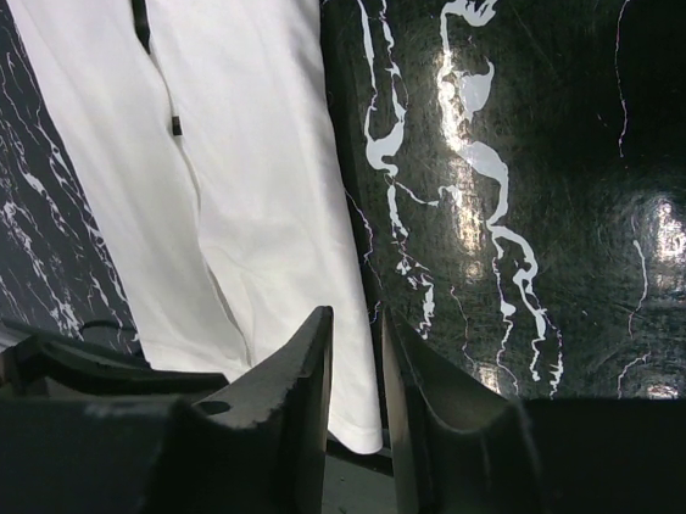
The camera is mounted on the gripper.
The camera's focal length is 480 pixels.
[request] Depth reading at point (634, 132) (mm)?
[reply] 158 mm.
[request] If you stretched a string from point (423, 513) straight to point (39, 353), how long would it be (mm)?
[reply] 244 mm.
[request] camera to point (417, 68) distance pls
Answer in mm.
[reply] 190 mm.
